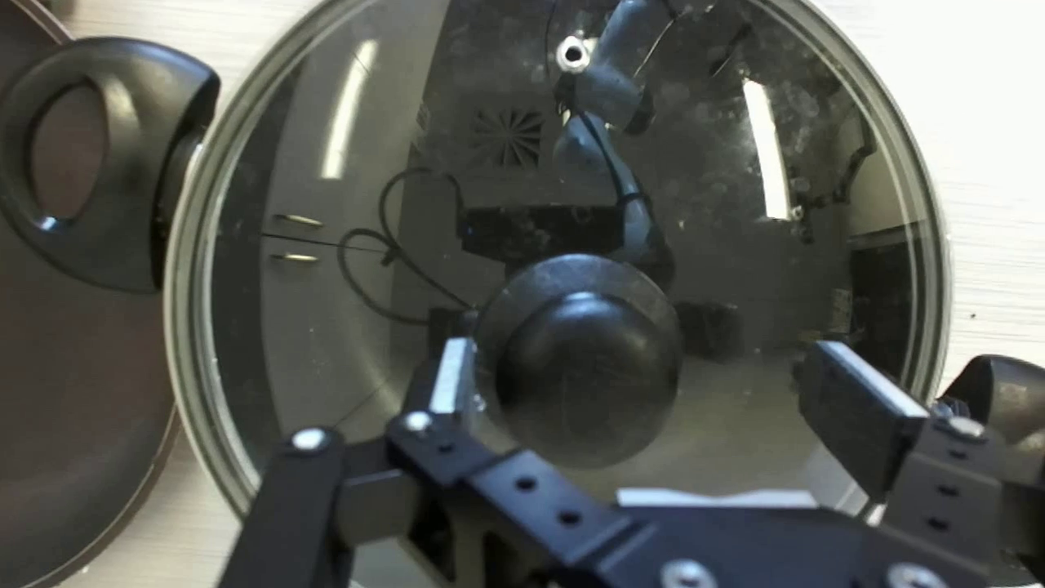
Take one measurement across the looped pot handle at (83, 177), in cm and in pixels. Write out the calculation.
Real size ≈ 8.0 cm
Edges: (56, 267), (127, 38)
Size in pixels = √((127 − 56)² + (267 − 38)²) = 240 px
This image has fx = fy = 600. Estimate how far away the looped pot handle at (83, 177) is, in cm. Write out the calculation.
Distance = focal length × real size / size in pixels = 600 × 8.0 / 240 = 20.0 cm
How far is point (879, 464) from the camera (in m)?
0.128
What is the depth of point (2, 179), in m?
0.194
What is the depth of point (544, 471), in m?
0.096
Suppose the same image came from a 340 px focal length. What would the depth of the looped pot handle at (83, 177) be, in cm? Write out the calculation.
Distance = focal length × real size / size in pixels = 340 × 8.0 / 240 = 11.3 cm
